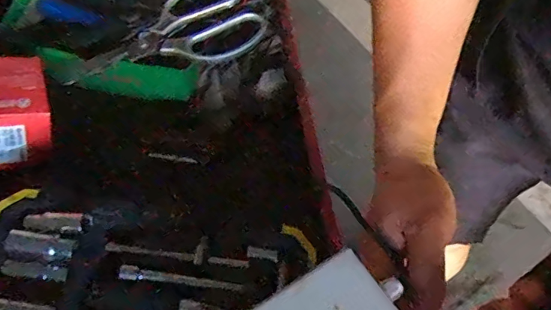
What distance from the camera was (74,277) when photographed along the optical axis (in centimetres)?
34.4

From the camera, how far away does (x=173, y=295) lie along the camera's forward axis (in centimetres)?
34.4

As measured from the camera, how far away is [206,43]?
0.483 metres

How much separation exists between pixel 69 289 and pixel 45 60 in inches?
9.49

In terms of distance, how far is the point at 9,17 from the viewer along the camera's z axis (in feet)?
1.684

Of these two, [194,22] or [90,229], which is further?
[194,22]

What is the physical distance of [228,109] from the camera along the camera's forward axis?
1.590 ft

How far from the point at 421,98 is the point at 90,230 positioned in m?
0.277

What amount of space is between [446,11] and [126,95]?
0.317 meters

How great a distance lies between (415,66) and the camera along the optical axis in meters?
0.352

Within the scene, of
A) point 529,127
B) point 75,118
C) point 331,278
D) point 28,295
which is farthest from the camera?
point 75,118

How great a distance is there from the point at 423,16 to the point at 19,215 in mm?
348

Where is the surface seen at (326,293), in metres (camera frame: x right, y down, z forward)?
(0.032, 0.086, 0.288)

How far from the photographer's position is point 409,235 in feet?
1.057

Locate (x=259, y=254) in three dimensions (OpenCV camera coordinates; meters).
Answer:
(-0.013, 0.079, 0.367)

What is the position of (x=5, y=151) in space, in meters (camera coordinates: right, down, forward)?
(-0.248, -0.004, 0.426)

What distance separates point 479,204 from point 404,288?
0.292 metres

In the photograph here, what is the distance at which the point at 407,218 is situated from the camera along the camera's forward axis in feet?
1.069

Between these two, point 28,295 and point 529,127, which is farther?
point 529,127

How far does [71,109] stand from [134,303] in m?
0.226

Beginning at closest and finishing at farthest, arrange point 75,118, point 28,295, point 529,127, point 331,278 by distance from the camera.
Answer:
point 331,278
point 28,295
point 529,127
point 75,118

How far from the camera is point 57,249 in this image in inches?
13.90

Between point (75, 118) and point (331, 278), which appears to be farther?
point (75, 118)
